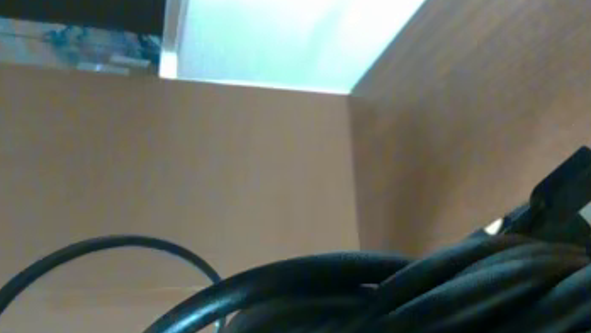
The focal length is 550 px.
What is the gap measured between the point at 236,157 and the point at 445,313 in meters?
1.00

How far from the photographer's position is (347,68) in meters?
1.10

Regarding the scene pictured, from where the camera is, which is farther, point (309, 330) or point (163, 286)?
point (163, 286)

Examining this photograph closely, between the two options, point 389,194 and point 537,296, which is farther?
point 389,194

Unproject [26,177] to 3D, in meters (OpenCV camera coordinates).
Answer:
(-0.446, 0.020, 0.982)

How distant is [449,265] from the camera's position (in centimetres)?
10.1

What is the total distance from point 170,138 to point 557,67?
71.2 centimetres

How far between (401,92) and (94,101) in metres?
0.56

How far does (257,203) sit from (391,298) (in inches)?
38.15

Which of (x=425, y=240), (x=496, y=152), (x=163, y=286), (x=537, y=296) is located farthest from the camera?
(x=163, y=286)

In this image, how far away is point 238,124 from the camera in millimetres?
1111

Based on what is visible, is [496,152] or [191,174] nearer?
[496,152]

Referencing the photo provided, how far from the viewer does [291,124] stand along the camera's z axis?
114.0 cm

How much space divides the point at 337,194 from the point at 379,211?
11.8 cm

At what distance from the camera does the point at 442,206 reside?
0.80 meters

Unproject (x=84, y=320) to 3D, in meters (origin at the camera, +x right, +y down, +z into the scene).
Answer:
(-0.337, 0.249, 0.926)

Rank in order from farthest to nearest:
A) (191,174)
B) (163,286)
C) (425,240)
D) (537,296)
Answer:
1. (191,174)
2. (163,286)
3. (425,240)
4. (537,296)

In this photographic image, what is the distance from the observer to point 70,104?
1.04 m

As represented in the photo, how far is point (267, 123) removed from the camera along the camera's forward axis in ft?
3.70

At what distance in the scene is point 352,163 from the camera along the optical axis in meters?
1.15

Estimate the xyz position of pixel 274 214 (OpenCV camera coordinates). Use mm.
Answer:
(-37, 93, 1064)

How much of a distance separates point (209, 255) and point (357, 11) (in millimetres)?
497

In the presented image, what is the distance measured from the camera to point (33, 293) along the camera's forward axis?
925 millimetres
